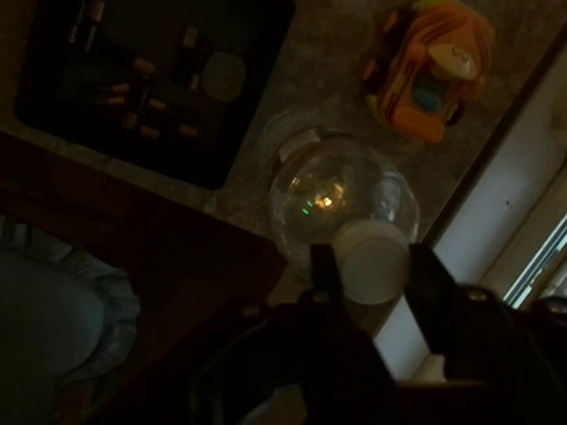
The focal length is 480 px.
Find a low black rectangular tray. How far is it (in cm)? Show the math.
Pixel: (139, 6)
Edges: (36, 12), (261, 94)
Span in the image = sqrt((261 - 36)**2 + (94 - 12)**2) = 239 px
Physical span ~ 17.4 cm
Distance from the camera = focal length * physical span / span in the image = 480 * 17.4 / 239 = 34.9 cm
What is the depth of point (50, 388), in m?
0.65
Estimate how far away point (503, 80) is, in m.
0.46
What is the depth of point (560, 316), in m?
0.12
